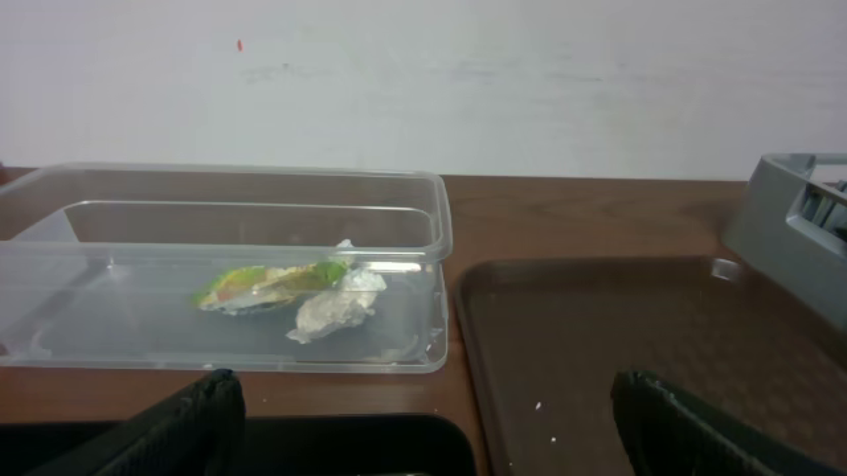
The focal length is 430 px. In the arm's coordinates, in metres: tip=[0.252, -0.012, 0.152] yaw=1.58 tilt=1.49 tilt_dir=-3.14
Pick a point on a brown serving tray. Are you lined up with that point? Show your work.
Brown serving tray: pixel (686, 317)
Going straight down, the gripper lands: below the picture
Offset right in the picture: about 0.232 m
Offset up in the picture: about 0.215 m
Picture right, in the arm's axes = (cos(yaw), sin(yaw)) = (cos(1.58), sin(1.58)) = (-0.009, 1.000)
Picture up, in the arm's axes = (-sin(yaw), cos(yaw)) = (-1.000, -0.009)
Move = offset right * picture right + offset up * picture up = 0.232 * (-0.009, 1.000) + 0.215 * (-1.000, -0.009) = (-0.217, 0.230) m
Goal = tip + move = (0.252, -0.012) + (-0.217, 0.230) = (0.035, 0.218) m
Distance to move = sqrt((-0.217)^2 + 0.230^2) = 0.316 m
Lined up (within 0.02 m)? 0.316 >= 0.02, so no
